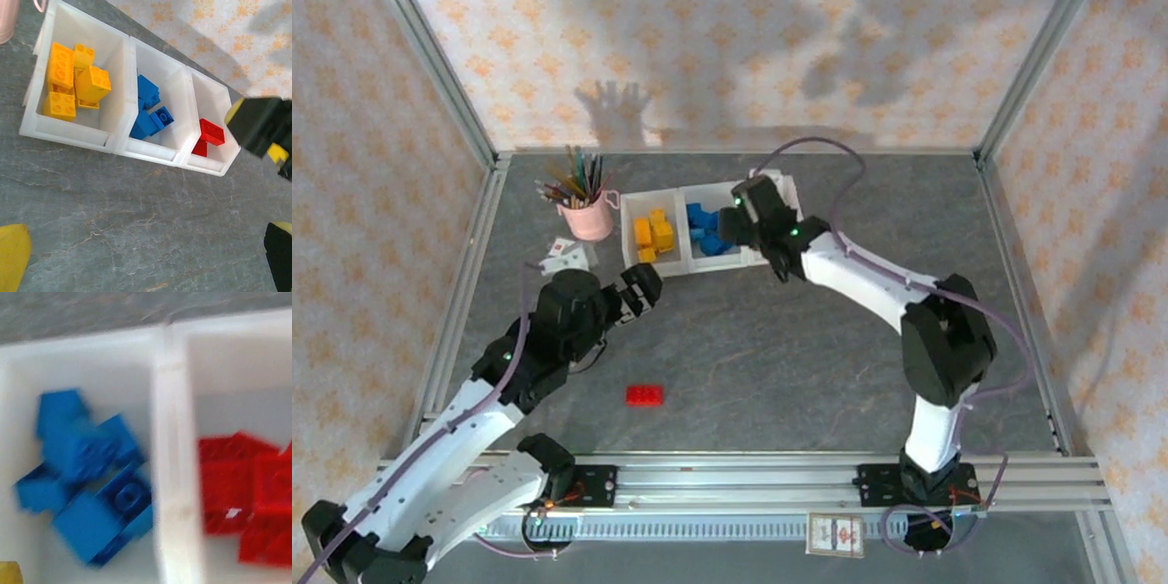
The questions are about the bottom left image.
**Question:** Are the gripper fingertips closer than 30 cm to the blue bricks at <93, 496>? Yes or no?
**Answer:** yes

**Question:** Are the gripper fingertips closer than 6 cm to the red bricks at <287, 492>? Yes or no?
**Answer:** no

